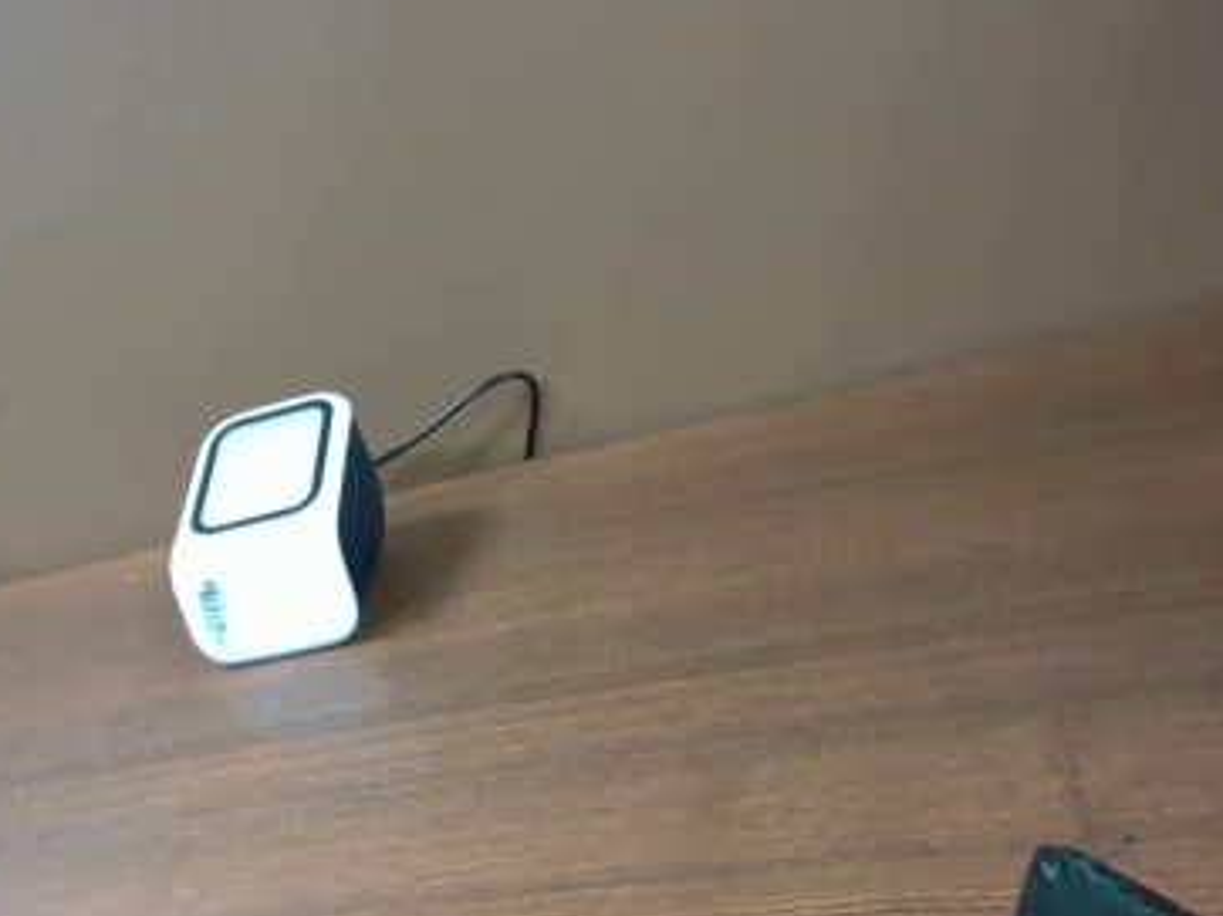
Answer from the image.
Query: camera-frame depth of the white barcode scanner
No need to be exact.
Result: approximately 523 mm
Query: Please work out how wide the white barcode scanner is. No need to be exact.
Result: approximately 107 mm
